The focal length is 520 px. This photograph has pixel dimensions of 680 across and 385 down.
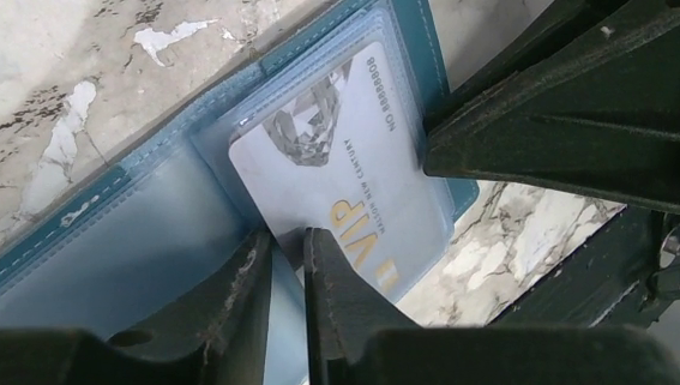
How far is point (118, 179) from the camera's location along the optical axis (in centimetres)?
12.3

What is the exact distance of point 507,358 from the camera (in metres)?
0.034

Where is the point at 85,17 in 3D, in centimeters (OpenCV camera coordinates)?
(-5.5, -3.8, 10.9)

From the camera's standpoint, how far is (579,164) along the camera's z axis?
6.32 inches

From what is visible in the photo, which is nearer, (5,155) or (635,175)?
(5,155)

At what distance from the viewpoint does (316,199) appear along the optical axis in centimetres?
14.8

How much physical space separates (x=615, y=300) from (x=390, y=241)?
0.238 meters

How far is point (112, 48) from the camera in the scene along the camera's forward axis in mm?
114

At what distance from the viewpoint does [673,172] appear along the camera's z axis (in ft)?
0.513

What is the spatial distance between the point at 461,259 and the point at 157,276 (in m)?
0.134

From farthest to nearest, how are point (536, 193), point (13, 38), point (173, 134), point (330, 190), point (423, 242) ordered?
point (536, 193), point (423, 242), point (330, 190), point (173, 134), point (13, 38)

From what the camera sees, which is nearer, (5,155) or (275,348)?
(5,155)

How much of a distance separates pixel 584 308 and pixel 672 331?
16.8 centimetres

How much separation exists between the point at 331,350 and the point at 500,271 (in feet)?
0.653

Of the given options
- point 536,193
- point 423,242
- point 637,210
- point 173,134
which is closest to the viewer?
point 173,134

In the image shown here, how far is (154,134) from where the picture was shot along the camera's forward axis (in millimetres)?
126

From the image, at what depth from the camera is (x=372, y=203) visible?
0.162m

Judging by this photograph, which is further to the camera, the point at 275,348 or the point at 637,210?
the point at 637,210

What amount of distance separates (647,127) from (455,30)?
0.068 m

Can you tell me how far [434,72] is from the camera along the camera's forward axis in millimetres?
169

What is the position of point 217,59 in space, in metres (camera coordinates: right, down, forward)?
(-0.031, -0.034, 0.131)

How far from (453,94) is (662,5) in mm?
60

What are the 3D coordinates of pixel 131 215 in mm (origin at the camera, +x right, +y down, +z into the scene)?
(-52, 6, 127)
